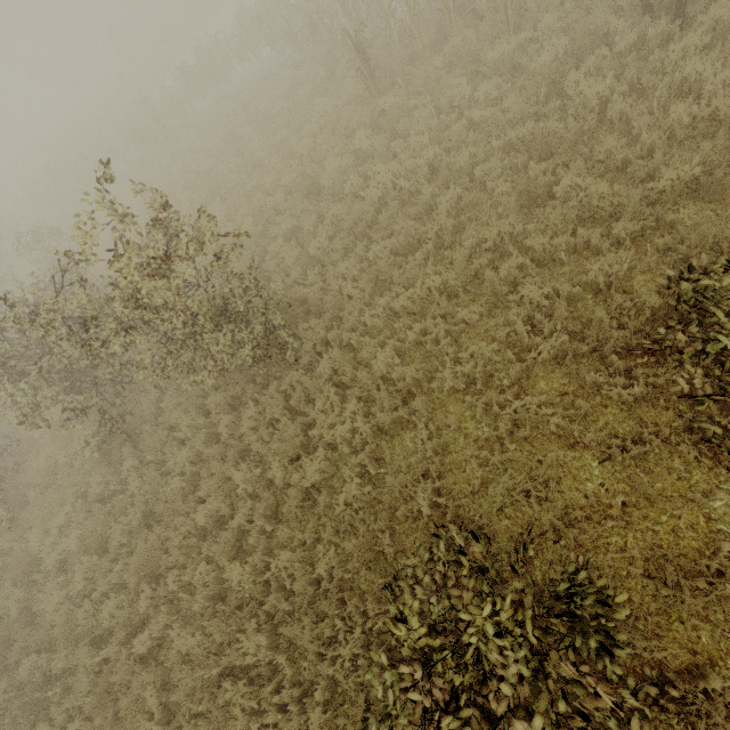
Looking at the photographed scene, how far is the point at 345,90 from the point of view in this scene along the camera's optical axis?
36.3 feet

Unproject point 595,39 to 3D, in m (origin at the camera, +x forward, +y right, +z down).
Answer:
(7.18, 4.54, -6.41)

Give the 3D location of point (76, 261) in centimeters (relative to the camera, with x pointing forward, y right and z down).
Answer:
(502, -396, -142)

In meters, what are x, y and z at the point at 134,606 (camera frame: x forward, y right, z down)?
(6.55, -4.15, 4.33)

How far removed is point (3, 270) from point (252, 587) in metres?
28.3

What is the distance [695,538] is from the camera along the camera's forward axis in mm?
3893

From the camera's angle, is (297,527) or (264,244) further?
(264,244)

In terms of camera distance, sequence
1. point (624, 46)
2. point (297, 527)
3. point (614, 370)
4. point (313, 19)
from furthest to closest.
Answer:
point (313, 19)
point (624, 46)
point (297, 527)
point (614, 370)

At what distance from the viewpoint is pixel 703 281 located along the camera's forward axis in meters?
3.36

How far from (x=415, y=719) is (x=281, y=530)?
4.39m

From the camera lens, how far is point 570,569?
3219mm

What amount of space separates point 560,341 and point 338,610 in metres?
4.82

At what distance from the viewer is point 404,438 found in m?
5.98

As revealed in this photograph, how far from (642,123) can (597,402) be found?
187 inches

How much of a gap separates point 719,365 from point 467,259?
3.80 m

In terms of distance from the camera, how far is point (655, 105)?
235 inches

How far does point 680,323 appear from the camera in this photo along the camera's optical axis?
365 centimetres

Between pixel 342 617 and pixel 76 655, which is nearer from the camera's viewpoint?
pixel 342 617

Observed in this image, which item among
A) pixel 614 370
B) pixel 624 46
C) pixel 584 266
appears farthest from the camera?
pixel 624 46

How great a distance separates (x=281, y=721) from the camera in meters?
4.79

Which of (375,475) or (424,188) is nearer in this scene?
(375,475)

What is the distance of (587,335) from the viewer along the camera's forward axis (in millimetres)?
5094

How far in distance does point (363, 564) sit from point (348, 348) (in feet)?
12.6
